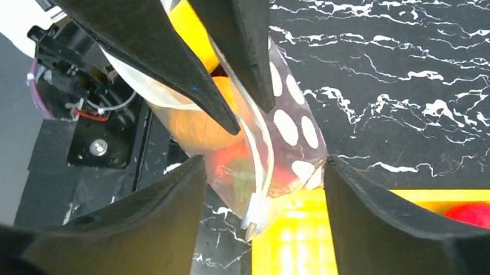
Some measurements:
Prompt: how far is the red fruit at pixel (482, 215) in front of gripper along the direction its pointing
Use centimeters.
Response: about 4.7 centimeters

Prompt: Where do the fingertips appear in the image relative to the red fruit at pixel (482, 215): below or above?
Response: above

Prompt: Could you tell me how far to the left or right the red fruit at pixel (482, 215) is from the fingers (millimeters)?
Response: 226 millimeters to the right

